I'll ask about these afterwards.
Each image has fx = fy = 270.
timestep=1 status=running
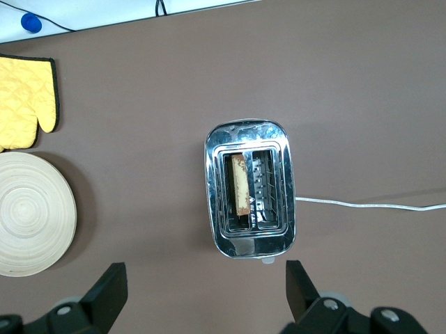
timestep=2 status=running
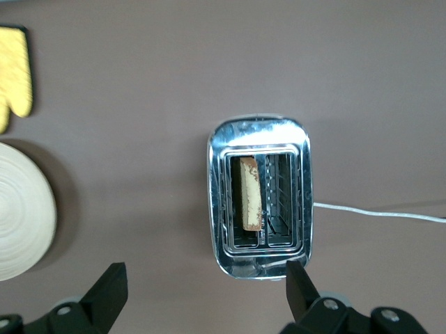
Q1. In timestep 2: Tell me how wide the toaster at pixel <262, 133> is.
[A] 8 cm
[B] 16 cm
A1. B

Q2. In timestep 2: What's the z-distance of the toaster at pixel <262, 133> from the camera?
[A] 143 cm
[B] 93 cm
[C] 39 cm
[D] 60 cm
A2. C

